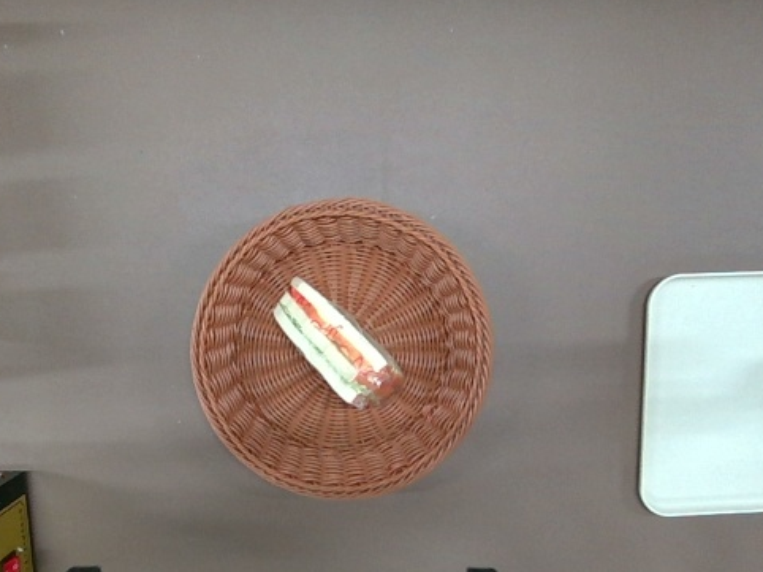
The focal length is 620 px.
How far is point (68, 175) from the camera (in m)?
0.591
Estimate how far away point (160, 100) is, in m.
0.583
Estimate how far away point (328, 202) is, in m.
0.564
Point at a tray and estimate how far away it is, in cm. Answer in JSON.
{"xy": [727, 406], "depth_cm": 63.8}
